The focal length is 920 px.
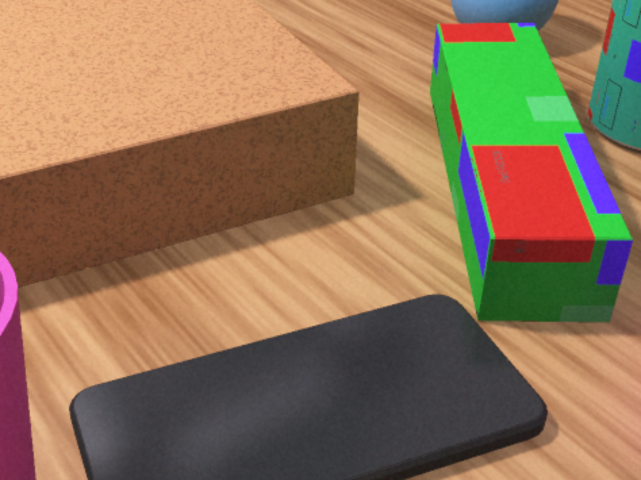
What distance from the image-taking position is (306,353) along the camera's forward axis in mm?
324

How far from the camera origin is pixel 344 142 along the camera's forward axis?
401mm

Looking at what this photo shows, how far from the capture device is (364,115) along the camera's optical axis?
48.0cm

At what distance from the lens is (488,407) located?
305 mm

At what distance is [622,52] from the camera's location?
433 mm

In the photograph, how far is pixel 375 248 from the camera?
389 millimetres

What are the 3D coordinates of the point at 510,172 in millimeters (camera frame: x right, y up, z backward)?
(73, 26, -363)

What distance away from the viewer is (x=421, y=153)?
451 millimetres

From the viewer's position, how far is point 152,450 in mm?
286

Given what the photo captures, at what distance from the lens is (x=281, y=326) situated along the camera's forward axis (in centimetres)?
34.8
